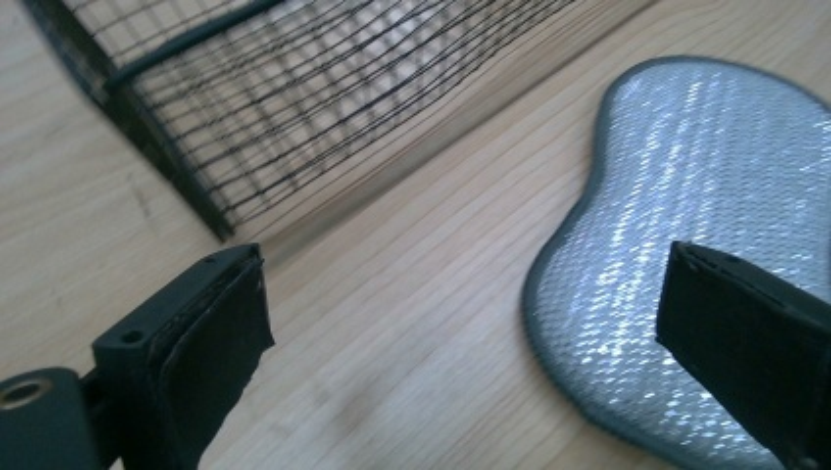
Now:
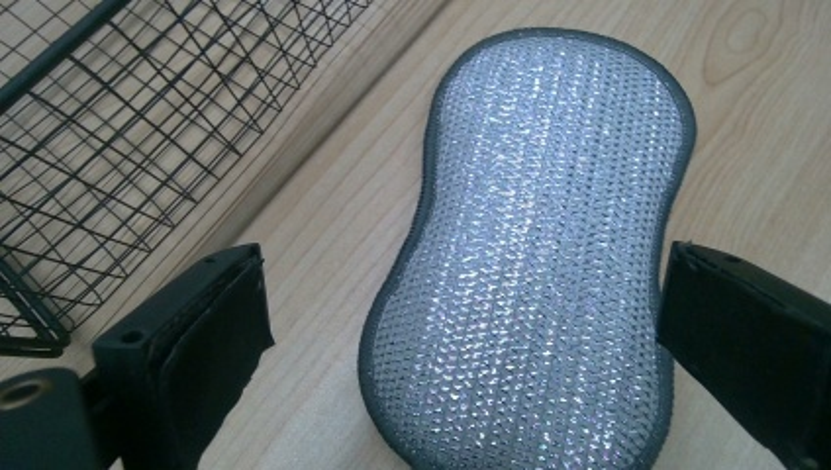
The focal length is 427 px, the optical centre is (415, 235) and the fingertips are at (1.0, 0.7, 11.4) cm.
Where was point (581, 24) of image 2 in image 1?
[745, 59]
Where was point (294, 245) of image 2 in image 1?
[456, 196]
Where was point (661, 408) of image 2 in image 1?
out of view
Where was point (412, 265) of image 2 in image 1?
[576, 231]
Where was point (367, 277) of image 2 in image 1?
[527, 234]
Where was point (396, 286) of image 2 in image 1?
[564, 244]
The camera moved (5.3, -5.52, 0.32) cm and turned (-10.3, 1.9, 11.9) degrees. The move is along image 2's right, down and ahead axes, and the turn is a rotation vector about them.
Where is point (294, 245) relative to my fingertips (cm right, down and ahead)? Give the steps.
Match in image 1: (456, 196)
Lens distortion: small
With the camera's turn undone = (456, 196) rotated by (10.3, -1.9, -11.9) degrees = (426, 111)
Parallax in y = 111 - 245 = -134 px
Pixels from centre = 111 - 235 = -124 px
Depth = (focal length · move down - pixels from centre · move ahead) / parallax = (427 · (-5.52) - (-124) · 0.32) / (-134) = (-2357.04 - (-39.68)) / (-134) = -2317.36 / (-134) = 17.3 cm
Right of the camera = (x - centre x) · depth / focal length = (294 - 415) · 17.3 / 427 = -4.9 cm
Down from the camera = (y - centre y) · depth / focal length = (245 - 235) · 17.3 / 427 = 0.4 cm
From the fingertips = (right, down, depth) - fingertips = (-4.9, 0.4, 17.3) - (1.0, 0.7, 11.4) = (-5.9, -0.3, 5.9) cm
If I closed now, would that point be between the fingertips? no
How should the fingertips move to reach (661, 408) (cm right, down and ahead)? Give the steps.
Match in image 1: out of view, so can't triangulate
Depth by eye ≈ 12.8 cm
Right of the camera = (x - centre x) · depth / focal length = (661 - 415) · 12.8 / 427 = 7.4 cm
Down from the camera = (y - centre y) · depth / focal length = (408 - 235) · 12.8 / 427 = 5.2 cm
From the fingertips = (right, down, depth) - fingertips = (7.4, 5.2, 12.8) - (1.0, 0.7, 11.4) = (6.4, 4.5, 1.4) cm
If I closed now, would that point be between the fingertips? no
